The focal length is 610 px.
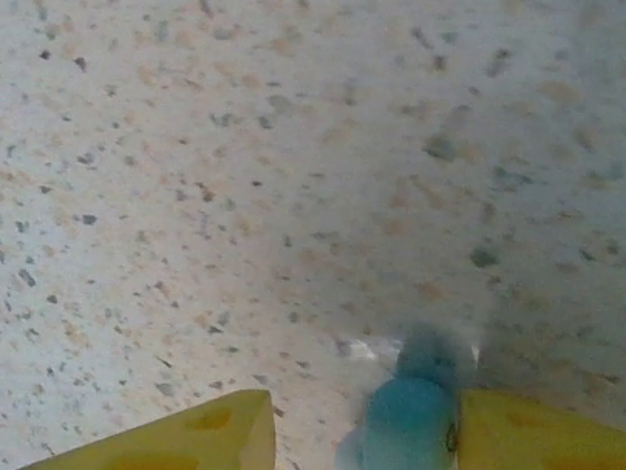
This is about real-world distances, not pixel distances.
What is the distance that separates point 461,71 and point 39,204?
9.2cm

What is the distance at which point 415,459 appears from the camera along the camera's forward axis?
9.5 cm

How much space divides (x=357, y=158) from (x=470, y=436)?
0.043 meters

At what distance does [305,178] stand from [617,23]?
1.94 inches

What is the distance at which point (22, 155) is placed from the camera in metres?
0.124

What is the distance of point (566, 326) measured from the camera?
0.086 metres

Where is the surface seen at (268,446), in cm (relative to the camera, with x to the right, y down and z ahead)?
(-0.6, 3.1, 9.2)

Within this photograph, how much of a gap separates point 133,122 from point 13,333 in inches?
2.86

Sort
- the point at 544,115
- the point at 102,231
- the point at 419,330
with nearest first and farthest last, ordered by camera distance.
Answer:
the point at 544,115, the point at 419,330, the point at 102,231

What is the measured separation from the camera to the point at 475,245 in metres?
0.087

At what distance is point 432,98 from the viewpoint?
0.081 meters

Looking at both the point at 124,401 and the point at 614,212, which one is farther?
the point at 124,401

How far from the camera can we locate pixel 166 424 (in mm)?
81

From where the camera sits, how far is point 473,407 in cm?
8.3

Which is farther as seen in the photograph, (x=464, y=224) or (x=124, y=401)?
(x=124, y=401)

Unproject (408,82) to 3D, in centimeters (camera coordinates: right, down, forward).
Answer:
(1.3, -2.1, 8.2)

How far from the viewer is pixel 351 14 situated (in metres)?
0.082
